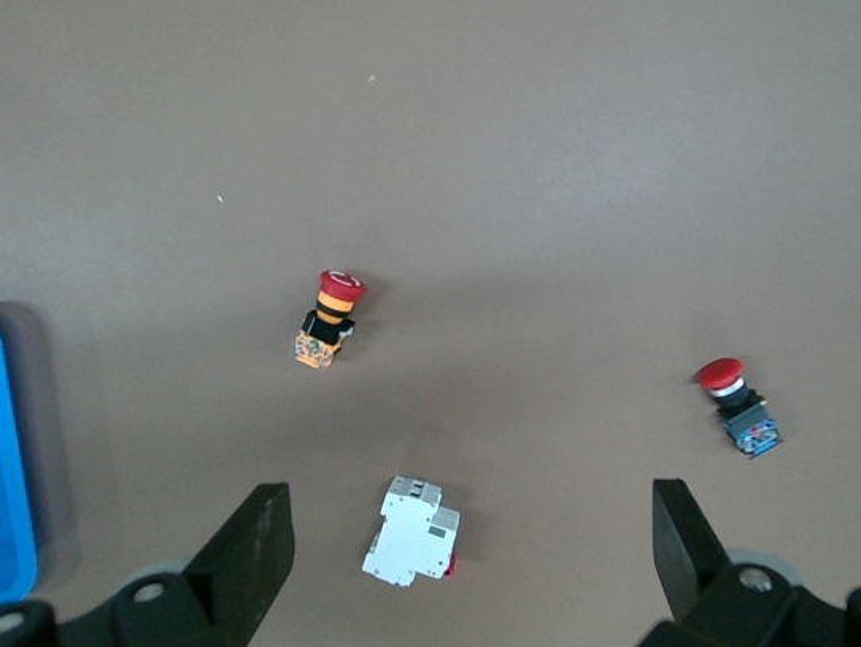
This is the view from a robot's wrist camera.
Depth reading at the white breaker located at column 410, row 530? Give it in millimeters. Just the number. 509
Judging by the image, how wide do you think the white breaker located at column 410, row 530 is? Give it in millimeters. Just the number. 62
